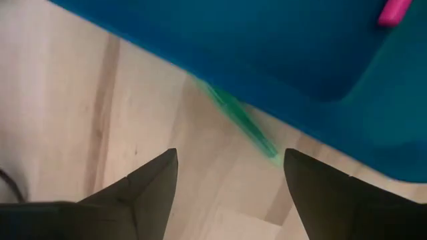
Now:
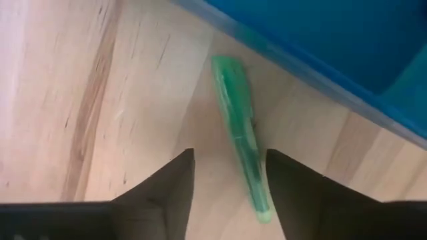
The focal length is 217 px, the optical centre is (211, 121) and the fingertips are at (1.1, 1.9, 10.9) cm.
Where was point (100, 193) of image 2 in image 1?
[117, 163]
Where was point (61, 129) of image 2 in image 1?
[82, 113]
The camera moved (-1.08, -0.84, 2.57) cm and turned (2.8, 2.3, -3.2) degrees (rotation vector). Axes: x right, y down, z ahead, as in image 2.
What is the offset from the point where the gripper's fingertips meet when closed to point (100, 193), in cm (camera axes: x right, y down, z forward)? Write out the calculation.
Match in image 1: (117, 163)
Lens distortion: small
Corrected for the turn = (117, 163) rotated by (-2.8, -2.3, 3.2) degrees = (103, 169)
Shift in y = 169 - 193 = -24 px
Pixels from centre = 169 - 121 = 48 px
Depth = (focal length * move down - pixels from centre * move ahead) / shift = (217 * (-0.84) - 48 * 2.57) / (-24) = (-182.28 - 123.36) / (-24) = -305.64 / (-24) = 12.7 cm
Right of the camera = (x - centre x) * depth / focal length = (100 - 211) * 12.7 / 217 = -6.5 cm
Down from the camera = (y - centre y) * depth / focal length = (193 - 121) * 12.7 / 217 = 4.2 cm
From the fingertips = (right, down, depth) - fingertips = (-6.5, 4.2, 12.7) - (1.1, 1.9, 10.9) = (-7.6, 2.3, 1.8) cm
Between the fingers? no
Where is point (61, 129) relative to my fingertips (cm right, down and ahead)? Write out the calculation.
Match in image 1: (82, 113)
Lens distortion: small
Corrected for the turn = (82, 113) rotated by (-2.8, -2.3, 3.2) degrees = (70, 116)
Shift in y = 116 - 129 = -13 px
Pixels from centre = 116 - 121 = -5 px
Depth = (focal length * move down - pixels from centre * move ahead) / shift = (217 * (-0.84) - (-5) * 2.57) / (-13) = (-182.28 - (-12.85)) / (-13) = -169.43 / (-13) = 13.0 cm
Right of the camera = (x - centre x) * depth / focal length = (61 - 211) * 13.0 / 217 = -9.0 cm
Down from the camera = (y - centre y) * depth / focal length = (129 - 121) * 13.0 / 217 = 0.5 cm
From the fingertips = (right, down, depth) - fingertips = (-9.0, 0.5, 13.0) - (1.1, 1.9, 10.9) = (-10.1, -1.4, 2.1) cm
Between the fingers? no
